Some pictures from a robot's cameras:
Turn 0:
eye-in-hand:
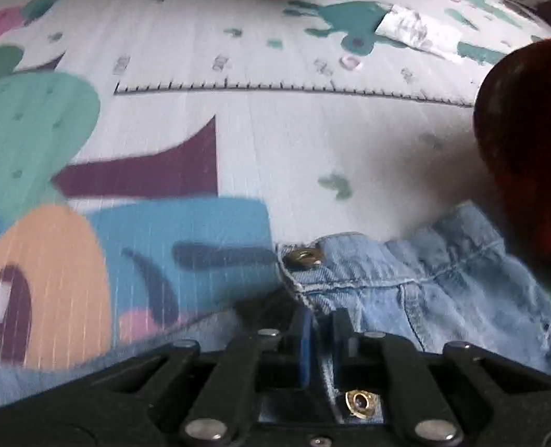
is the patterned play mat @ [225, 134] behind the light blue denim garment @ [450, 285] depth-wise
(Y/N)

Y

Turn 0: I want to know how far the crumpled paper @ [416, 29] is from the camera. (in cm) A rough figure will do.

about 49 centimetres

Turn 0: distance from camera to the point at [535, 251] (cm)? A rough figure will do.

about 24 centimetres

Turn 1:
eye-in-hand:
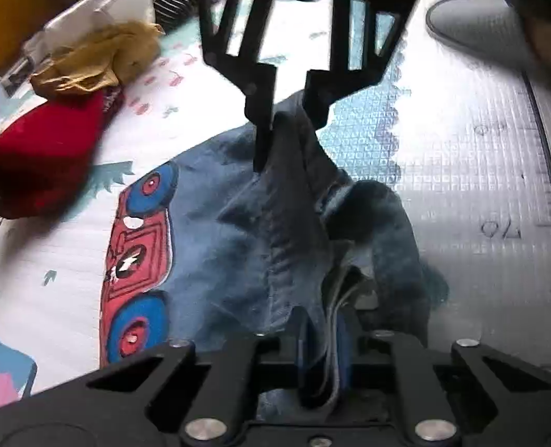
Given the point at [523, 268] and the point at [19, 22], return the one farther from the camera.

the point at [19, 22]

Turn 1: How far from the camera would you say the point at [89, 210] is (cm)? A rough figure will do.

about 45 centimetres

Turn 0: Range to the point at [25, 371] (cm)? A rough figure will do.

about 16 centimetres

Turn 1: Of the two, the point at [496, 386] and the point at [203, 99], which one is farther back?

the point at [203, 99]

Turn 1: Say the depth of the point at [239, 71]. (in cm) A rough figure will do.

about 19 centimetres

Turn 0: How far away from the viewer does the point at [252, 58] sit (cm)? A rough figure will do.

about 36 centimetres

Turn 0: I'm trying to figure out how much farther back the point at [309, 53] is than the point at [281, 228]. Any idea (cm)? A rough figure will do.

about 15 centimetres

